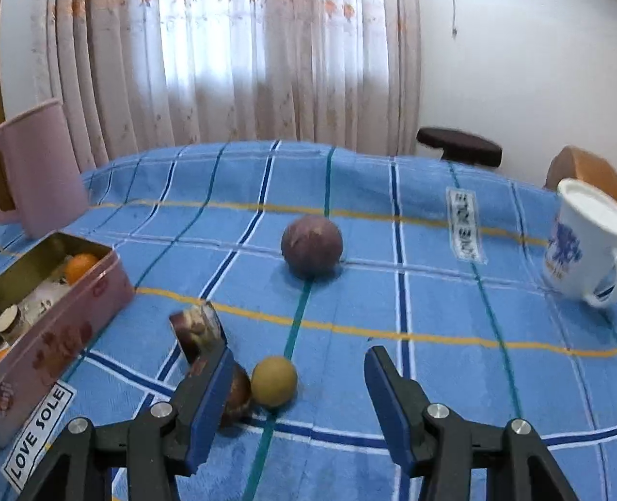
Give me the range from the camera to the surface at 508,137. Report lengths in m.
The surface at 508,137 has a depth from the camera of 1.782 m.
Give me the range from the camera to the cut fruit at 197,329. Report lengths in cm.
The camera sees the cut fruit at 197,329 at a depth of 16.5 cm.
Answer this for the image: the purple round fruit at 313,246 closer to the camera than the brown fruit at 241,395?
No
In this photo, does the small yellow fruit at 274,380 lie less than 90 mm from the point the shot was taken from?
No
